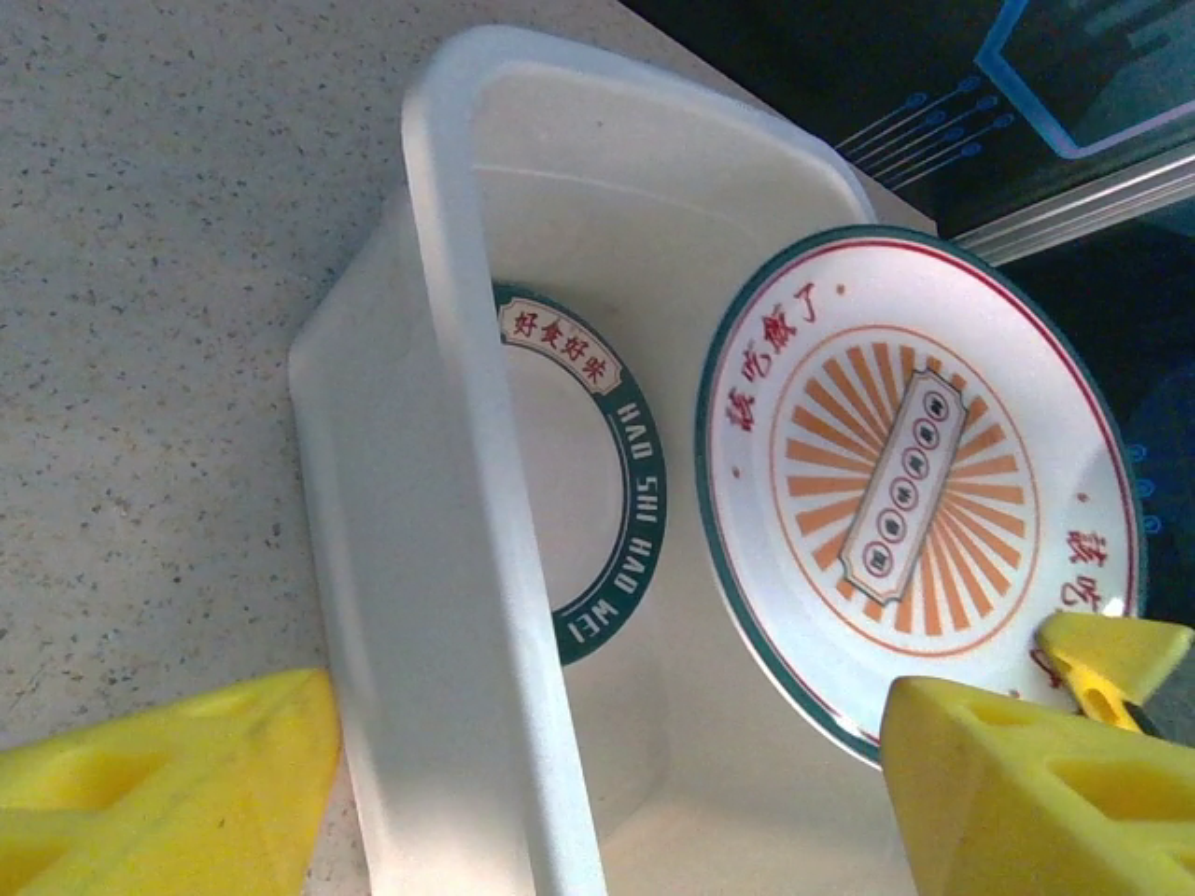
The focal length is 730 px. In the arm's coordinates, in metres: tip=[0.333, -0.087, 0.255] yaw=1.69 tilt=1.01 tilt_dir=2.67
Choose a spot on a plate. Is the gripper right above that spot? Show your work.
Plate: at (915, 493)
Where the gripper would land: (174, 684)
Offset right in the image ≈ 0.168 m
Offset up in the image ≈ 0.064 m
Image right, in the arm's axes = (cos(yaw), sin(yaw)) = (cos(1.69), sin(1.69)) = (-0.119, 0.993)
Image up, in the arm's axes = (-sin(yaw), cos(yaw)) = (-0.993, -0.119)
Move = offset right × image right + offset up × image up = 0.168 × (-0.119, 0.993) + 0.064 × (-0.993, -0.119) = (-0.084, 0.159) m
New position = tip + move = (0.333, -0.087) + (-0.084, 0.159) = (0.249, 0.072) m
Distance to move = √((-0.084)² + 0.159²) = 0.180 m
Lined up (within 0.02 m)? 0.180 ≥ 0.02, so no
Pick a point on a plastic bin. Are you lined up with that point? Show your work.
Plastic bin: at (574, 172)
Where the gripper would land: (174, 684)
Offset right in the image ≈ 0.080 m
Offset up in the image ≈ 0.190 m
Image right, in the arm's axes = (cos(yaw), sin(yaw)) = (cos(1.69), sin(1.69)) = (-0.119, 0.993)
Image up, in the arm's axes = (-sin(yaw), cos(yaw)) = (-0.993, -0.119)
Move = offset right × image right + offset up × image up = 0.080 × (-0.119, 0.993) + 0.190 × (-0.993, -0.119) = (-0.198, 0.057) m
New position = tip + move = (0.333, -0.087) + (-0.198, 0.057) = (0.135, -0.030) m
Distance to move = √((-0.198)² + 0.057²) = 0.206 m
Lined up (within 0.02 m)? 0.206 ≥ 0.02, so no
